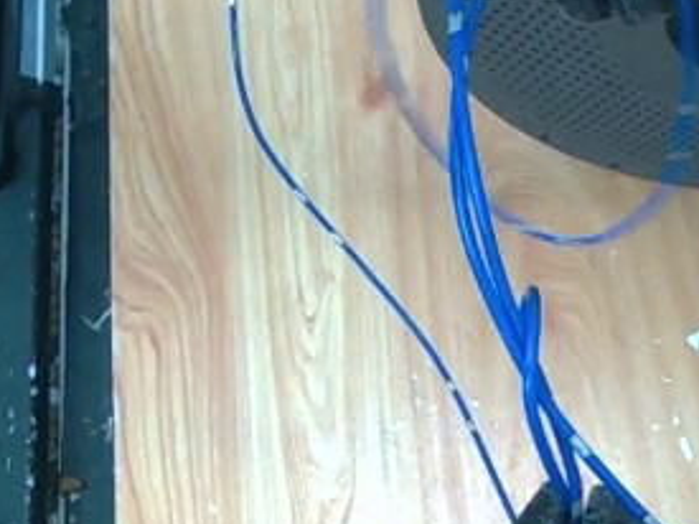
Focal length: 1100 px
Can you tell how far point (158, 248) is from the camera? It's about 47.4 centimeters away.
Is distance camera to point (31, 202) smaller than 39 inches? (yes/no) Yes
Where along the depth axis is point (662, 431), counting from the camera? 37.0 centimeters.
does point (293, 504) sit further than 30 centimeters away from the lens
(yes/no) Yes
